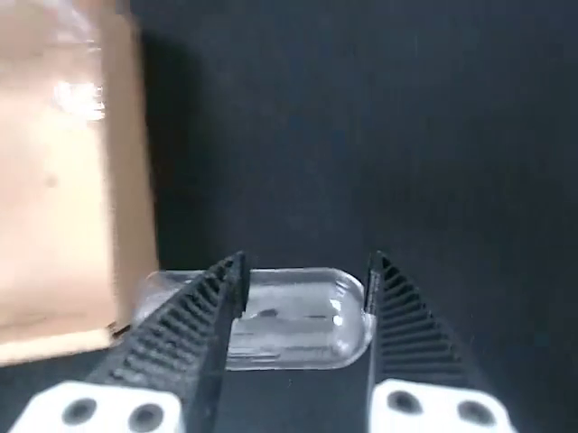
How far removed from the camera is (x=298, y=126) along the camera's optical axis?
0.685ft

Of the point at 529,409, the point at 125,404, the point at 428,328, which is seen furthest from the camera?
the point at 529,409

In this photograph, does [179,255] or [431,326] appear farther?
[179,255]

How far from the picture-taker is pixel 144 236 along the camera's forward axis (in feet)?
0.643

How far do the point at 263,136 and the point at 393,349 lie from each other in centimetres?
14.2

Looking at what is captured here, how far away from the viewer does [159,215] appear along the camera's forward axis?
0.695 ft

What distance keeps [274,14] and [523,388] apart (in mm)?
219

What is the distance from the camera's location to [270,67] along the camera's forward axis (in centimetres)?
21.5

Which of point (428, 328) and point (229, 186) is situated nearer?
point (428, 328)

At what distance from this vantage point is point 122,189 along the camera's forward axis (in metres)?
0.179

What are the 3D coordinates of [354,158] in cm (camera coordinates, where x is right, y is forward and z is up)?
(3.6, 20.4, 2.7)

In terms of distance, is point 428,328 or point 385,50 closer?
point 428,328

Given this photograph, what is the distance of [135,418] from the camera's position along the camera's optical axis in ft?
0.248

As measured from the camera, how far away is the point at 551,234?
189 mm

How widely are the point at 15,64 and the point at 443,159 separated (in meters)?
0.231

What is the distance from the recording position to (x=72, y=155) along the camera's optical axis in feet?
0.720

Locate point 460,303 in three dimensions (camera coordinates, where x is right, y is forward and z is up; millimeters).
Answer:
(82, 191, -43)

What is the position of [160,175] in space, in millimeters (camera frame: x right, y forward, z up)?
(-64, 214, 19)

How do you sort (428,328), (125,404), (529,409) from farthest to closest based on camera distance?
(529,409)
(428,328)
(125,404)

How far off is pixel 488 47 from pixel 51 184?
9.28 inches

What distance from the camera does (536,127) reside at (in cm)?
19.5

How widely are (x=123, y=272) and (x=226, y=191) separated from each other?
2.55 inches

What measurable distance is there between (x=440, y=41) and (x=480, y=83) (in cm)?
2.9
